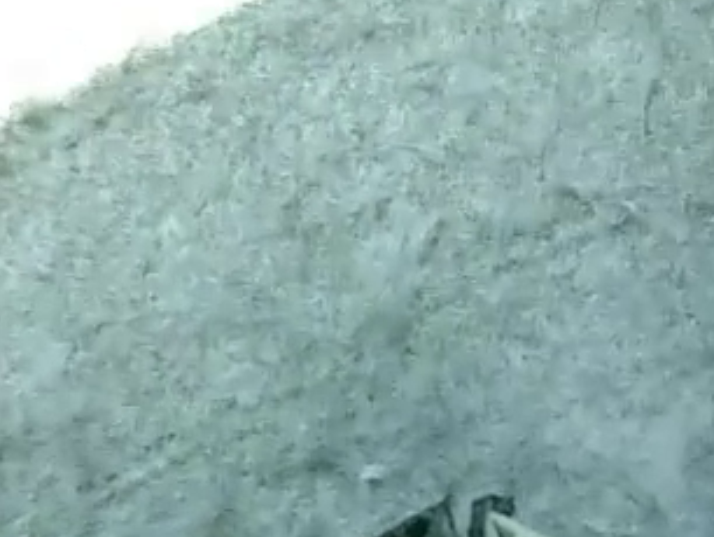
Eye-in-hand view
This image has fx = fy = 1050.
> Compared with the spot at column 50, row 213, is the spot at column 344, row 484 closer to the camera?
yes
> please estimate depth for the spot at column 663, row 145
In millimetres, please.
232
> Depth of the spot at column 677, row 206 from the viewer? In millimetres, please.
227
> From the camera, how far is the spot at column 120, row 108? In millimetres, please.
260
> From where this photo was taken, how far away is the spot at column 136, row 332? In millimetres, please.
240
> Q: distance between the spot at column 136, row 332 and the spot at column 120, row 108? In millimetres, please.
55
> Between the spot at column 344, row 484 and the spot at column 663, row 145, what's the distance? In millimetres, please.
103
> Say whether the spot at column 33, row 321 is located less than 100 mm from the camera that shot this.
no
